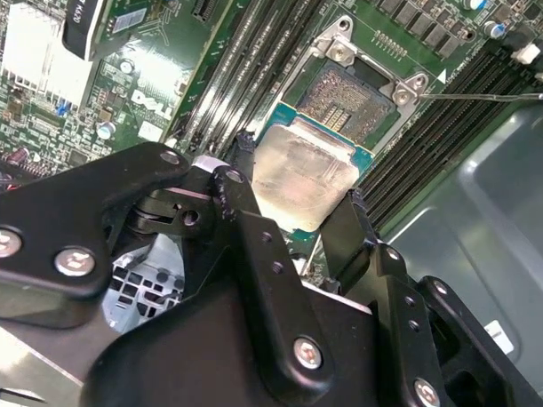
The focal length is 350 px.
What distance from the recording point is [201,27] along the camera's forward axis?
0.190 meters

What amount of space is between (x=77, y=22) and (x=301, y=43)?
4.39 inches

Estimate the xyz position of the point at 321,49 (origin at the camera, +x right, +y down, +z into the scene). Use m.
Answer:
(0.027, -0.085, 0.193)

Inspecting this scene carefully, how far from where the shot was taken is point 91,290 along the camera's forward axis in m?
0.058

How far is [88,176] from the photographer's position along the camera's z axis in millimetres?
80

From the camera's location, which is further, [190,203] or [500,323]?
[500,323]

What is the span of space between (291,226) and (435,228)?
125mm

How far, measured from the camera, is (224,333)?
0.065 m

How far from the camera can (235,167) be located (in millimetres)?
125

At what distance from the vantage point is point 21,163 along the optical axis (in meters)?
0.237

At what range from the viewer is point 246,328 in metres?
0.069

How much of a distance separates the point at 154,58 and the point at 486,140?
0.693 feet

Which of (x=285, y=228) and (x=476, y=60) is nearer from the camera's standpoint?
(x=285, y=228)

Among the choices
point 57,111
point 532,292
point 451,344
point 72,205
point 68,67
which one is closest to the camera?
point 72,205

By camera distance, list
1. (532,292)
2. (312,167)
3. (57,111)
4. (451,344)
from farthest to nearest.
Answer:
1. (57,111)
2. (532,292)
3. (312,167)
4. (451,344)

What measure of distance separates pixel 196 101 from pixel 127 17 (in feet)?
0.222

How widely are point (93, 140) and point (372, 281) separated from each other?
203 mm

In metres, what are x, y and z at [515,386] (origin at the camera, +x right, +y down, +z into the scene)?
(0.058, 0.044, 0.084)

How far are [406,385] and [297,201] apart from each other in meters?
0.092

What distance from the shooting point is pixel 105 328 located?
62 mm

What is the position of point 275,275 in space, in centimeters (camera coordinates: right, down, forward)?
(0.1, 1.5, 7.6)

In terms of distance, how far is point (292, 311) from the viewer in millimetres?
68

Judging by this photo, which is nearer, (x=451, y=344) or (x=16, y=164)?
(x=451, y=344)
